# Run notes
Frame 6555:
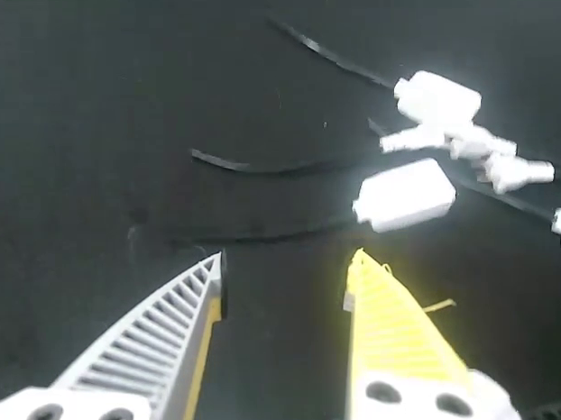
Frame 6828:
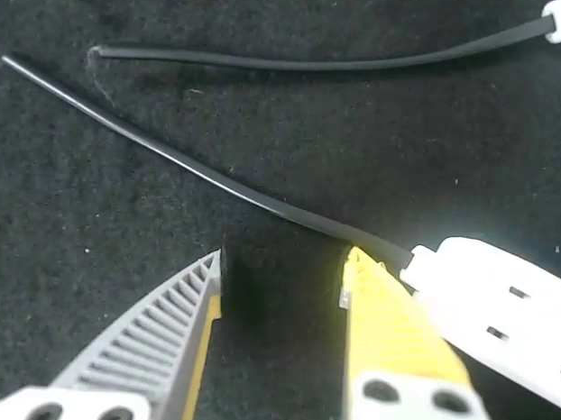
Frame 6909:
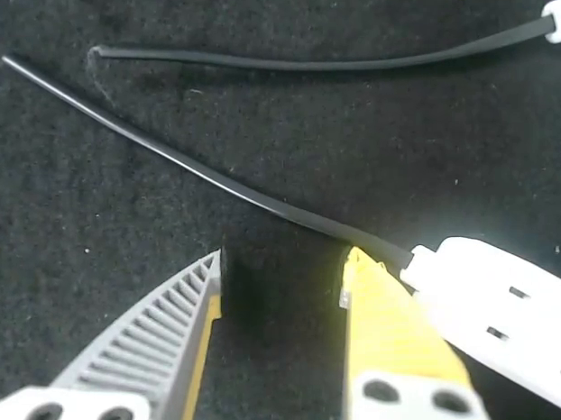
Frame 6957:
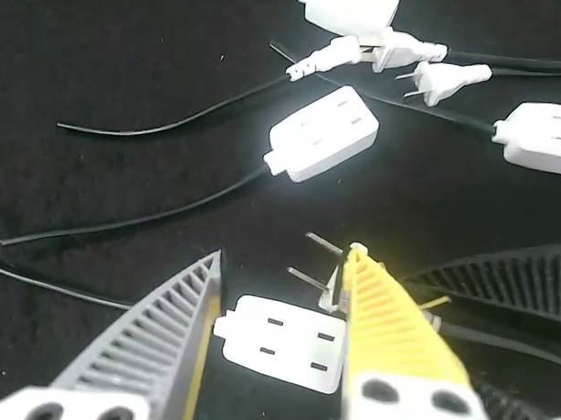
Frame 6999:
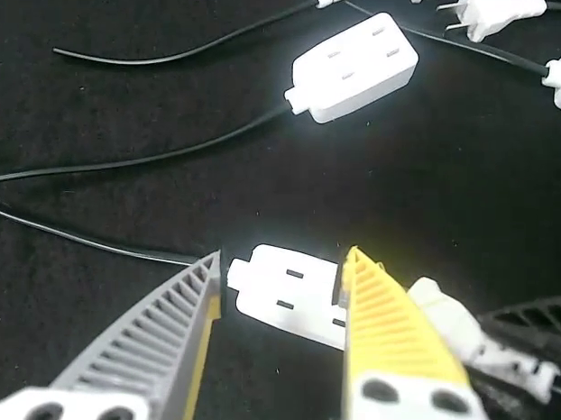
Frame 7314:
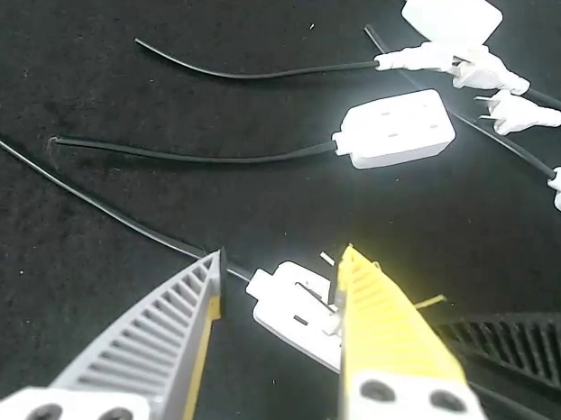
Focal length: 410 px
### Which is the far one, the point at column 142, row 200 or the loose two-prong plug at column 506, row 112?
loose two-prong plug at column 506, row 112

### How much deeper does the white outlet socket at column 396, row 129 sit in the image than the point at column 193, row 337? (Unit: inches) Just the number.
4.2

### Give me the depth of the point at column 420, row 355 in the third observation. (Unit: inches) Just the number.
3.2

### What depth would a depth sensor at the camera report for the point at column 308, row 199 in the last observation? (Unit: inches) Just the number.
8.0

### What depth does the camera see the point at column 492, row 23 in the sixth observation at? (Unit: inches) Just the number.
9.0

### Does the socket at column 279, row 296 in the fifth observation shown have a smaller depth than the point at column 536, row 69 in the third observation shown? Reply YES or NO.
NO.

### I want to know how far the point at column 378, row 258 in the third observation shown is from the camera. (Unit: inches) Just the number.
4.9

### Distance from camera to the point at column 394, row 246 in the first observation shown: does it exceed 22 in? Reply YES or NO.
NO.

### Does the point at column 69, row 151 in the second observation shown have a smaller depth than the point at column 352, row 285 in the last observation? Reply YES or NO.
NO.

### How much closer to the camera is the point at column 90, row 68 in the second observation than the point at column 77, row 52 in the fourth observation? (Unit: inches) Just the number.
4.4

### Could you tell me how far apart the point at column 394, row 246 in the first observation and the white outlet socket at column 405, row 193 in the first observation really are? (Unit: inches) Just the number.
1.2

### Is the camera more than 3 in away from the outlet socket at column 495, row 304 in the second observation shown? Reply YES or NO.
YES.

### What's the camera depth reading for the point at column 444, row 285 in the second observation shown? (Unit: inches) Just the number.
4.4

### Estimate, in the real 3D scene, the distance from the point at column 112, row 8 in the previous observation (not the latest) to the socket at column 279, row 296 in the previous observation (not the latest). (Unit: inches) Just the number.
6.5

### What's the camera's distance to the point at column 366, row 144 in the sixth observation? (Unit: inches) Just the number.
7.8

